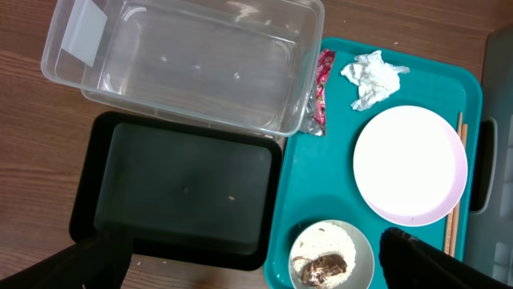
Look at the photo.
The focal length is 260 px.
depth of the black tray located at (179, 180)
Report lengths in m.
0.397 meters
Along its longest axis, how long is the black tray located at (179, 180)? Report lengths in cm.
27.7 centimeters
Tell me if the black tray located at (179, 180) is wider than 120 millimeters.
yes
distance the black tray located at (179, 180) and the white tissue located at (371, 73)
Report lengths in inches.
13.3 inches
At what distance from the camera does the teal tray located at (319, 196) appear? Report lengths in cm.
41.1 centimeters
